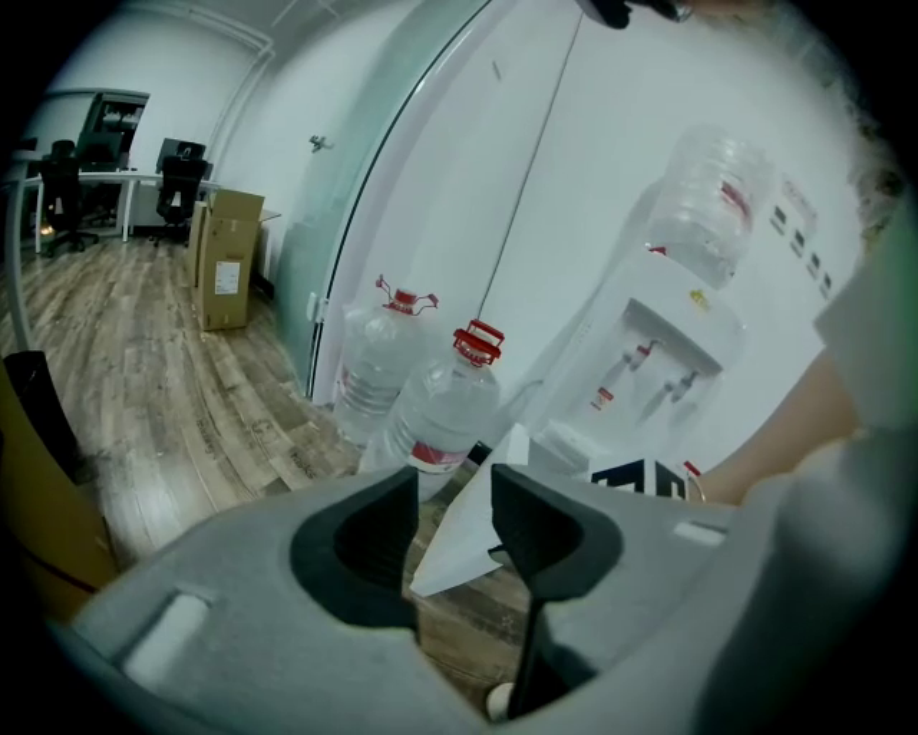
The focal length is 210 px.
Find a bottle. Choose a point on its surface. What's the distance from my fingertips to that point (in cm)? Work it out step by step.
Where the fingertips would meet: pixel (472, 461), depth ≈ 11.0 cm
Bottle: pixel (445, 406), depth ≈ 47.2 cm
Ahead = object depth − fingertip depth = 47.2 − 11.0 = 36.2 cm
Right of the fingertips ≈ -3.5 cm
Down from the fingertips ≈ 4.5 cm
Straight-line distance = √(ahead² + right² + down²) = √(36.2² + (-3.5)² + 4.5²) = 36.6 cm
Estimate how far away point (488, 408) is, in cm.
52.6
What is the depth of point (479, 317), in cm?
71.2
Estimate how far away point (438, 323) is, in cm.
77.0
